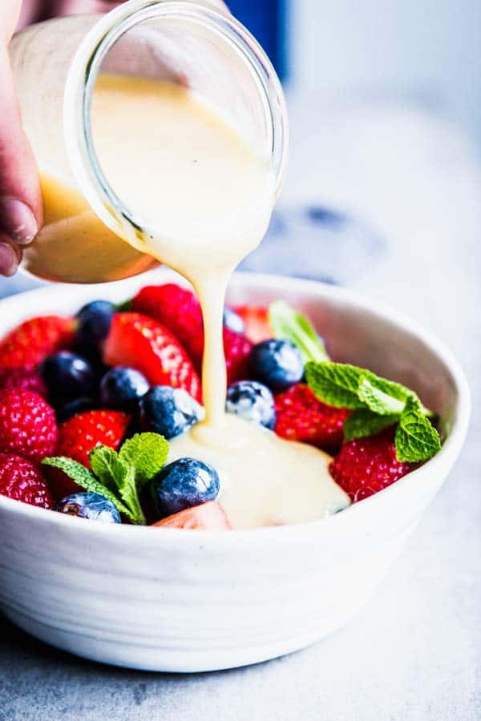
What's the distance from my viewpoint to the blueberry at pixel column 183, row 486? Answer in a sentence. The camera is separated from the blueberry at pixel column 183, row 486 by 331 mm.
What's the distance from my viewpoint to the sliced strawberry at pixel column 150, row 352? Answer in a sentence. The camera is separated from the sliced strawberry at pixel column 150, row 352 by 384 mm.
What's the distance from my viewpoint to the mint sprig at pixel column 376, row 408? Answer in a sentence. The camera is separated from the mint sprig at pixel column 376, row 408 by 361 mm.
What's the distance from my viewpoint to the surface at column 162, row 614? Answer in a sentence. The camera is separated from the surface at column 162, row 614 by 312 mm.
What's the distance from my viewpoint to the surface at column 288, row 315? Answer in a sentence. The camera is separated from the surface at column 288, row 315 by 409 mm.
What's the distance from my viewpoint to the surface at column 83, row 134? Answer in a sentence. The camera is separated from the surface at column 83, row 134 by 323 mm.
